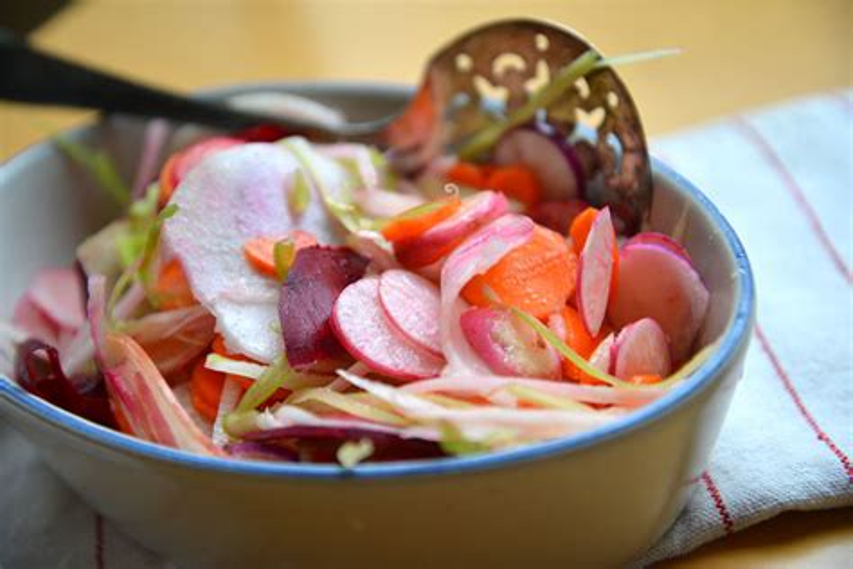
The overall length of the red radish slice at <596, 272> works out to 3 centimeters.
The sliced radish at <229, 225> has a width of 5 centimeters.
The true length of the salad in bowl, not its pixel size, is 16 centimeters.
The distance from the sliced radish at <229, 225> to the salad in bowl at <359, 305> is 5 centimeters.
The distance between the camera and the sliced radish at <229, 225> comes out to 41 centimeters.
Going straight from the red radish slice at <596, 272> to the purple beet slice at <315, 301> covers 7 centimeters.
